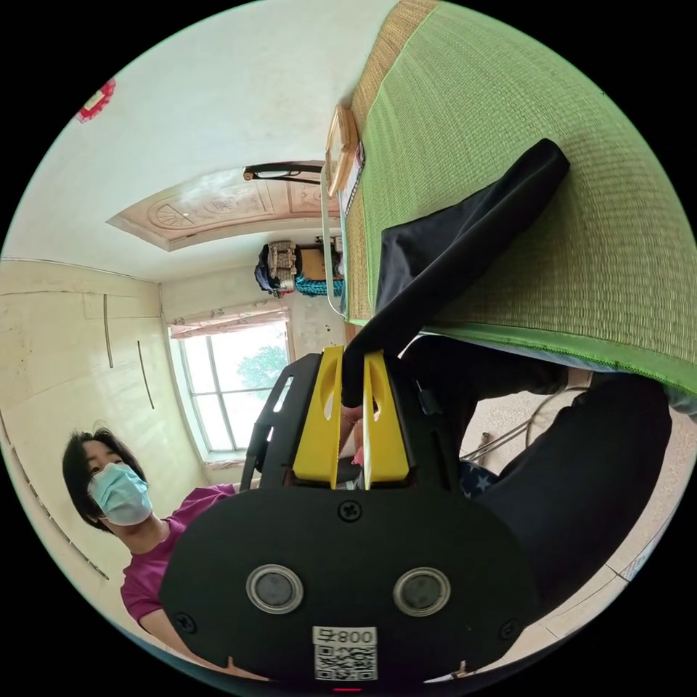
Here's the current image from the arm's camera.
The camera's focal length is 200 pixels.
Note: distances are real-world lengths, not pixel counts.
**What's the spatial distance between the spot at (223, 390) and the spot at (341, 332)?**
286.2 cm

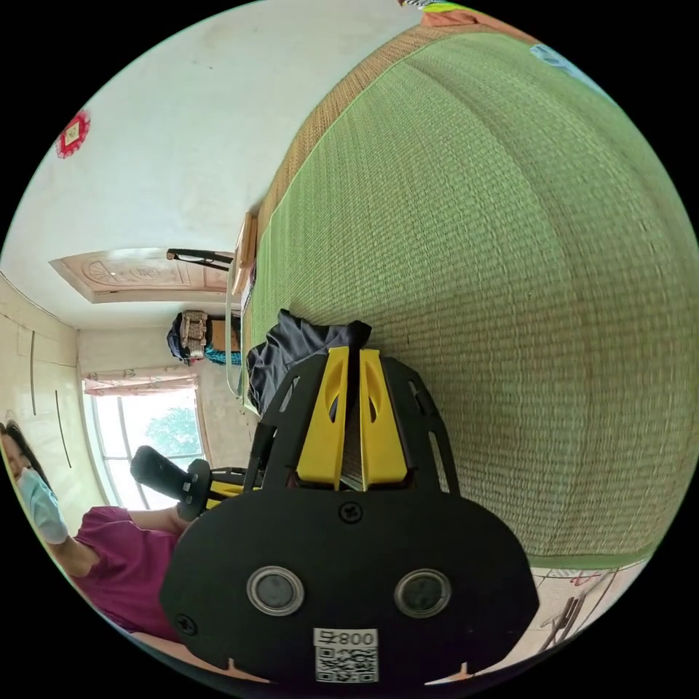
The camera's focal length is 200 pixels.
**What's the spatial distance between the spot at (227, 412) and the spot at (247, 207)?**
357.7 cm

